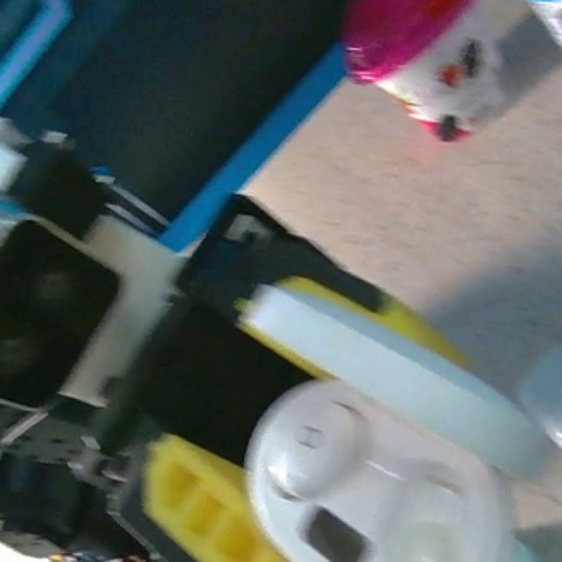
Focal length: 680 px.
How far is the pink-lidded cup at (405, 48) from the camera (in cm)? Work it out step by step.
Real span ≈ 9.7 cm
Endpoints: (347, 61), (491, 30)
Span in pixels = √((491 - 347)² + (61 - 30)²) = 147 px
Depth = focal length × real span / span in pixels = 680 × 9.7 / 147 = 44.9 cm
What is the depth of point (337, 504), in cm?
13.7
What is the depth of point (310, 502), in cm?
13.8
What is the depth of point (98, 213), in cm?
16.9
